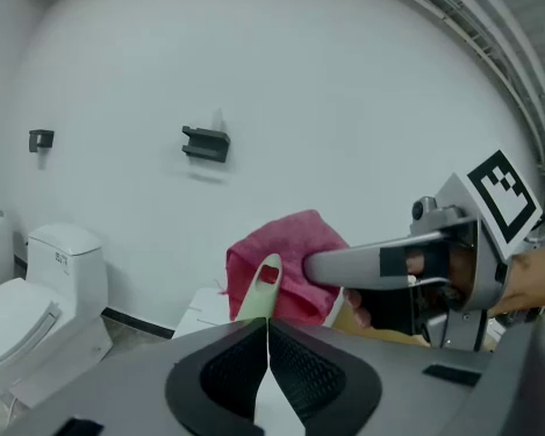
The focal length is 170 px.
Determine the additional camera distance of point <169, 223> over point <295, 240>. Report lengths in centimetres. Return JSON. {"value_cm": 52.2}
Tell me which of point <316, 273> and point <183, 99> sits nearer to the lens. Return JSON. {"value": "point <316, 273>"}
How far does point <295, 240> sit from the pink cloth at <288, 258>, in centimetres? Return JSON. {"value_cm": 1.7}
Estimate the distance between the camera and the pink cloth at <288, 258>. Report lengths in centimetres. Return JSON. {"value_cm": 13.8}
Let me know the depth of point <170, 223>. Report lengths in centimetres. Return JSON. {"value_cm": 66.5}
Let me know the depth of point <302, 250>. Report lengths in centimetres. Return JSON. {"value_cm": 14.1}
